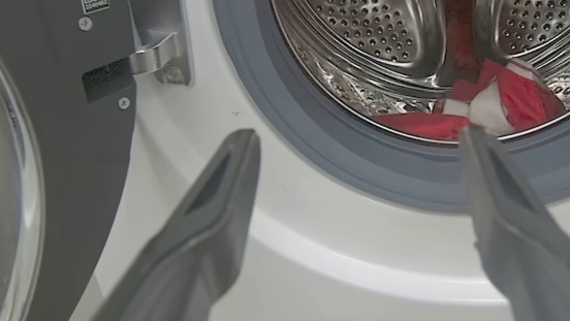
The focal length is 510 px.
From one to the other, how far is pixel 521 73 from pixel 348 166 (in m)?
0.237

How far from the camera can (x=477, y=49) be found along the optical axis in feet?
2.304

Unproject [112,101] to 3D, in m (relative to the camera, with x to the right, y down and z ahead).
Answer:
(-0.104, -0.037, 0.328)

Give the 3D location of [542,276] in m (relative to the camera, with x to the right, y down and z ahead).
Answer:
(0.036, 0.017, 0.069)

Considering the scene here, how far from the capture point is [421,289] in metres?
0.433

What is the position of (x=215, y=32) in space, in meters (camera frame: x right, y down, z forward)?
(-0.048, -0.089, 0.361)

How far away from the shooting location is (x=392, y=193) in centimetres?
39.9

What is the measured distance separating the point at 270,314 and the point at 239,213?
41.6 cm

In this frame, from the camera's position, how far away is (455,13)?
683mm

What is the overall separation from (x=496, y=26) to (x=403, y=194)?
1.343 ft

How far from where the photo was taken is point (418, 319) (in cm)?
44.7

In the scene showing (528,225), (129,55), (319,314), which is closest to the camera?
(528,225)

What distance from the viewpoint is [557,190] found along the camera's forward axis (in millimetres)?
354

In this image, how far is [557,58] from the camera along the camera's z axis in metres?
0.663

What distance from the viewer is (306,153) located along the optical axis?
0.396 meters

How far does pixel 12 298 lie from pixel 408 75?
0.626 metres

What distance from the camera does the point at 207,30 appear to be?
0.361 meters

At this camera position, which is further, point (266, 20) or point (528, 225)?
point (266, 20)

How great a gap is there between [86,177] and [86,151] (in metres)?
0.017

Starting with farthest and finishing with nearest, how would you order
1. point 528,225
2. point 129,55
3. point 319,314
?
point 319,314 > point 129,55 > point 528,225

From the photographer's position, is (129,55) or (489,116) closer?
(129,55)

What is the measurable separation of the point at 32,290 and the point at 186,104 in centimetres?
19.7
